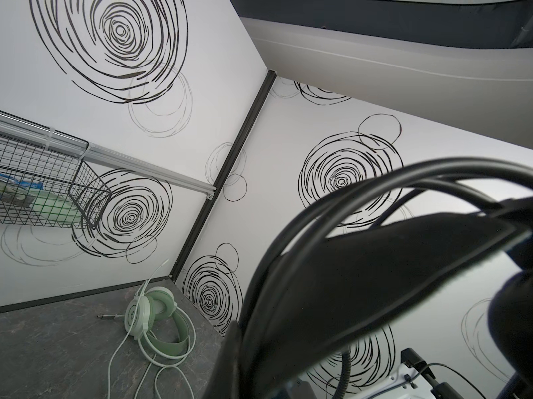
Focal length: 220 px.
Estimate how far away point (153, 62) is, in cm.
57.5
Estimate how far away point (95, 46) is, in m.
0.48
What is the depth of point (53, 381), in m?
0.46
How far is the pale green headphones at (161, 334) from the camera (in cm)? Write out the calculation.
True size ≈ 18.6 cm
Endpoints: (141, 298), (175, 357)
Size in pixels = √((175 - 141)² + (357 - 298)²) = 68 px
Distance from the camera = focal length × true size / size in pixels = 220 × 18.6 / 68 = 60.2 cm
